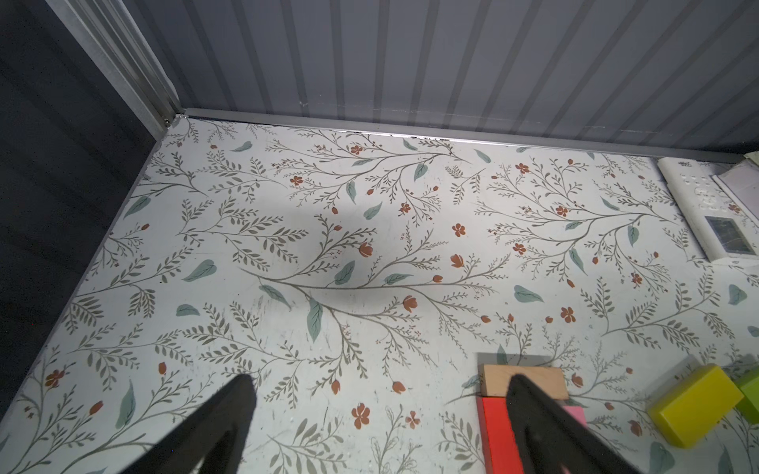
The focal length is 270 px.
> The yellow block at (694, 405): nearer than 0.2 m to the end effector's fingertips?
No
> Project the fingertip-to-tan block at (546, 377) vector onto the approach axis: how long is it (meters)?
0.100
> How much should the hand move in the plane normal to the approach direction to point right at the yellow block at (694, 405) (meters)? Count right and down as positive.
(0.287, 0.150)
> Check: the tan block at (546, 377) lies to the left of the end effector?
No
